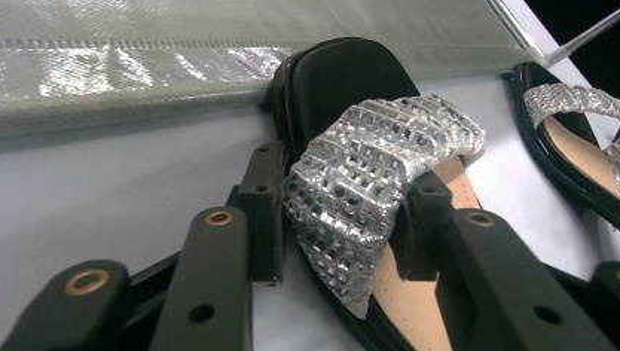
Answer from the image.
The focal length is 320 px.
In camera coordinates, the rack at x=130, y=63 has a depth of 10.4 cm.
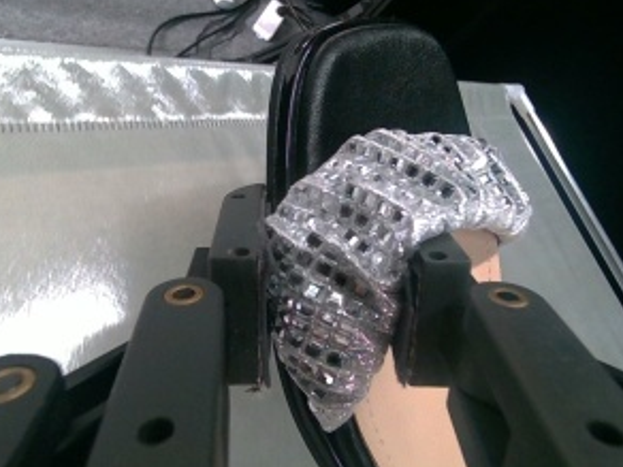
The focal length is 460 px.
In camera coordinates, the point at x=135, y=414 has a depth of 5.1 cm.
